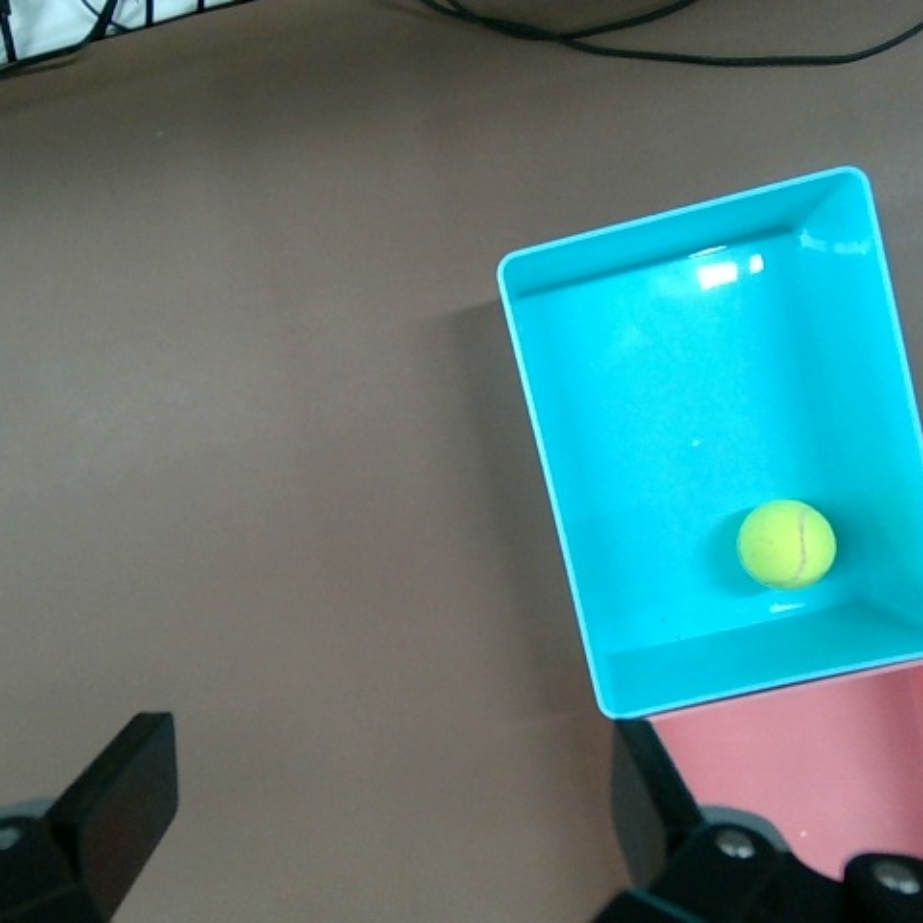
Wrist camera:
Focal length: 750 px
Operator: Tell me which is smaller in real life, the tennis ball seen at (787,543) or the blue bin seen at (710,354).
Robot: The tennis ball.
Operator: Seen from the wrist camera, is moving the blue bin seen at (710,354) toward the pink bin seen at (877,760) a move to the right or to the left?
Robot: Right.
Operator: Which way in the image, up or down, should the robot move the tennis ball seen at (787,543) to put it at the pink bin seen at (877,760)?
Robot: Down.
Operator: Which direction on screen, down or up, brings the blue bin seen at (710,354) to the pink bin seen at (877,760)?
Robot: Down.
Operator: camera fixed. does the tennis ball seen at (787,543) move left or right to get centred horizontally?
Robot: Left.
